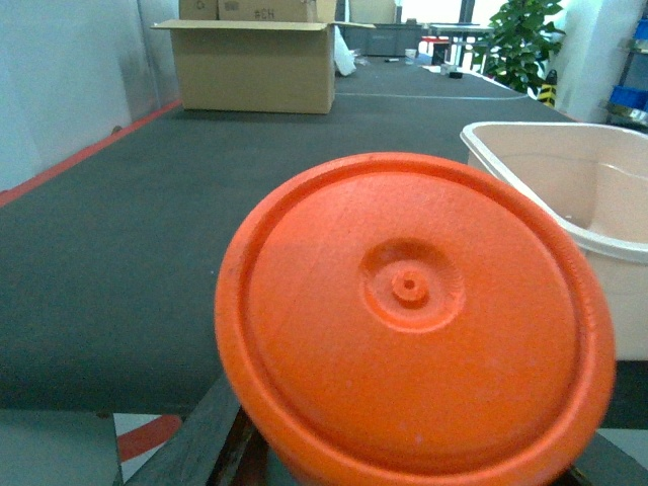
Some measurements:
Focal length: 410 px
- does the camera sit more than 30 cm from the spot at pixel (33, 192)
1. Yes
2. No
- 1
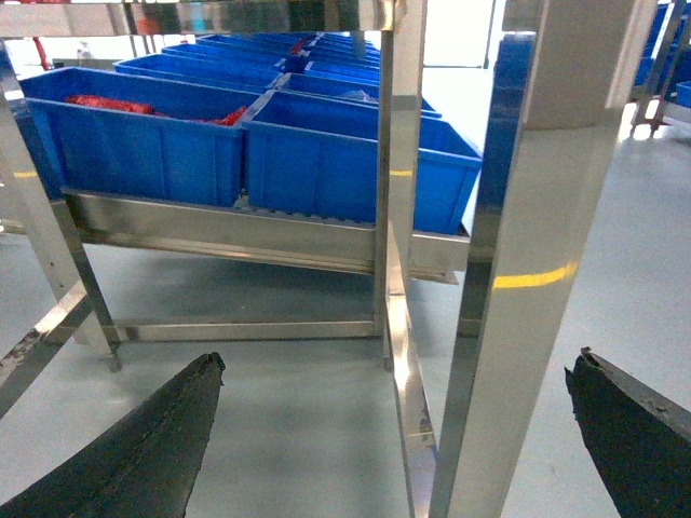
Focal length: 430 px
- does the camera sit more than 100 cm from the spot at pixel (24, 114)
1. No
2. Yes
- 1
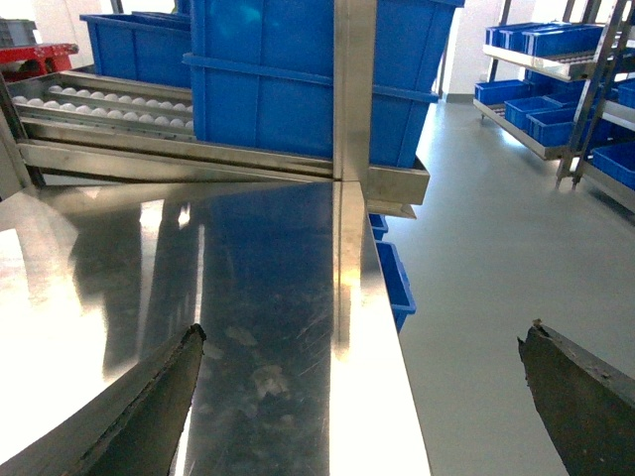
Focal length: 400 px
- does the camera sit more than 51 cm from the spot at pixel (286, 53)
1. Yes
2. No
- 1
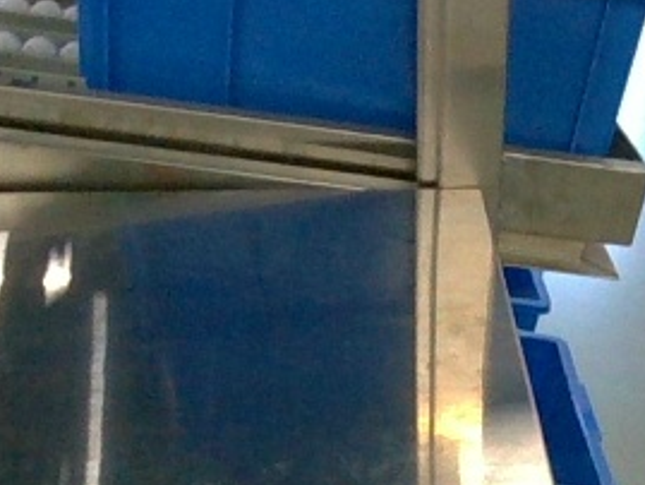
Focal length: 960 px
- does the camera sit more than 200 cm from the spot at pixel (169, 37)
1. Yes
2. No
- 2
